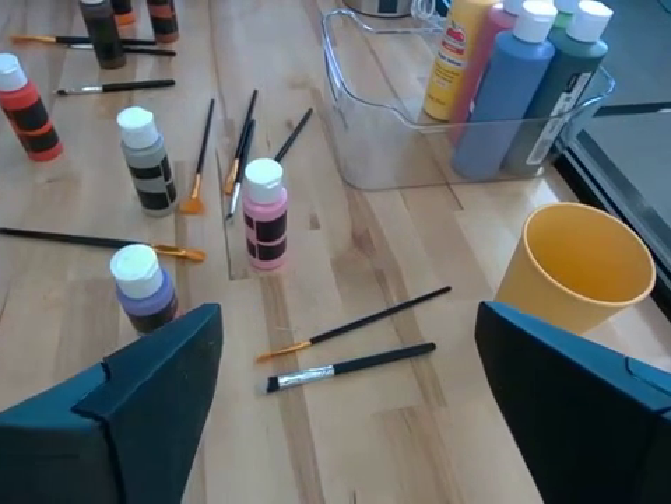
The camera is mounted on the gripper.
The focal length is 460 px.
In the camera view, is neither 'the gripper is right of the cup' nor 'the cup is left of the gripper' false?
No.
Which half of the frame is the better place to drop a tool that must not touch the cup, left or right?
Left.
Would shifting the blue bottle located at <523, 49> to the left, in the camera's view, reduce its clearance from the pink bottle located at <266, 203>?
Yes.
